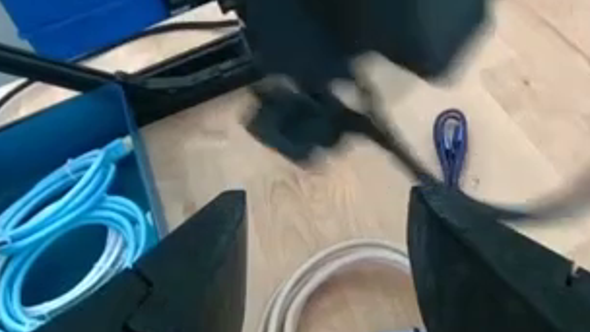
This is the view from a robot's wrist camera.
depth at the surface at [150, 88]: 64.0 centimeters.
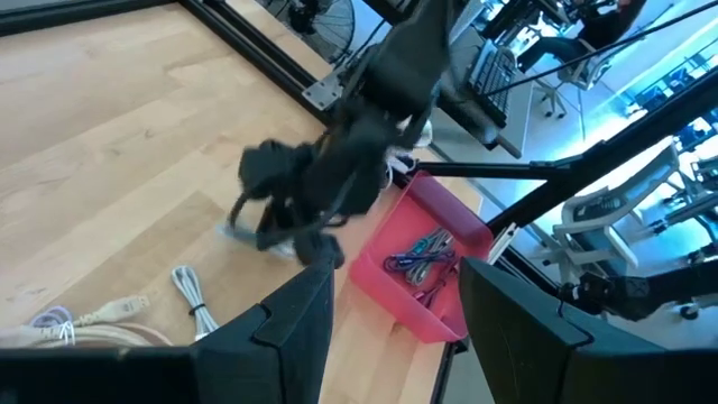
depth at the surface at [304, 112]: 68.4 centimeters.
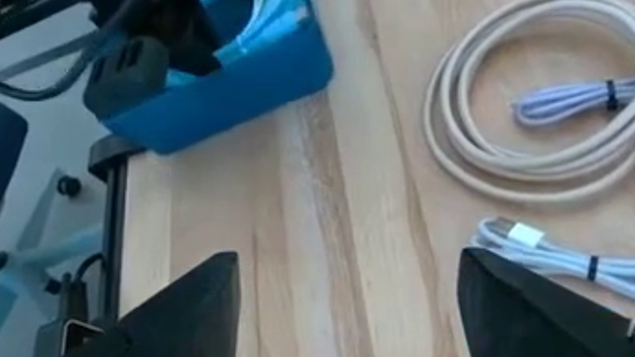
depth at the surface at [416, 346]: 34.6 centimeters.
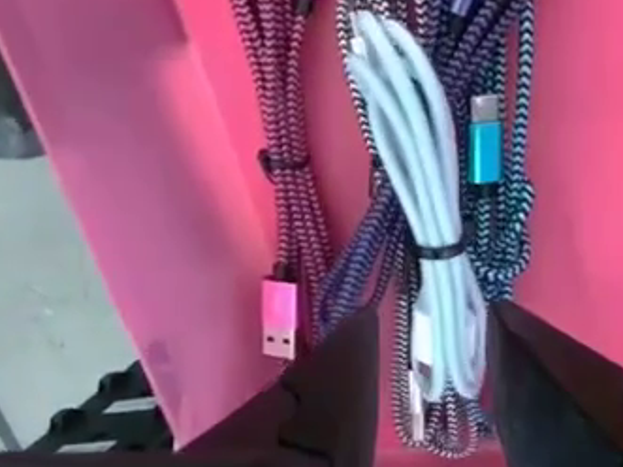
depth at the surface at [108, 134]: 17.8 centimeters.
